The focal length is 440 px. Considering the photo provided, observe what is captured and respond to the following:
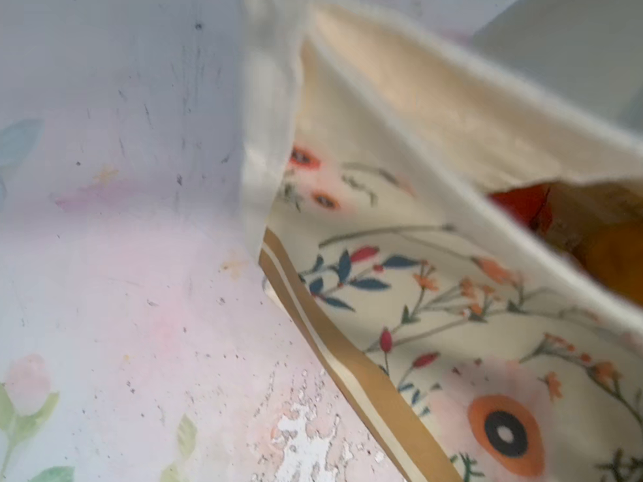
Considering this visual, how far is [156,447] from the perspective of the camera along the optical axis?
1.056 ft

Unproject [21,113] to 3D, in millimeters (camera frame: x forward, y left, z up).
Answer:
(389, 271, 105)

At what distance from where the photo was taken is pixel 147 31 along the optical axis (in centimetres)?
41.1

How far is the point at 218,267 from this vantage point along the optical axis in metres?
0.359

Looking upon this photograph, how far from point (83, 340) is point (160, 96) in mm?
208

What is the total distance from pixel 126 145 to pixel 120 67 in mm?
70

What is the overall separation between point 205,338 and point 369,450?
6.09 inches

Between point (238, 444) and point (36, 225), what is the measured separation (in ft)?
0.811

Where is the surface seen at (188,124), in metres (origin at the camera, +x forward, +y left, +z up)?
(0.389, 0.118, 0.092)

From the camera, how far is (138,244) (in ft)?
1.187

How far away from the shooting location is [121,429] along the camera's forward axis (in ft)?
1.063

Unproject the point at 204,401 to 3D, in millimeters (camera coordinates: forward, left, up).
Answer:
(332, 95, -122)

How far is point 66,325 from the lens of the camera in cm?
34.3

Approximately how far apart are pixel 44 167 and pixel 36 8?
0.486 feet

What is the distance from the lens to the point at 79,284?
0.352 m

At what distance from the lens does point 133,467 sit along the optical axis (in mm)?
317

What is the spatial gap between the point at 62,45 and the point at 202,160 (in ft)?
0.555

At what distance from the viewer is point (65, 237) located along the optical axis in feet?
1.185
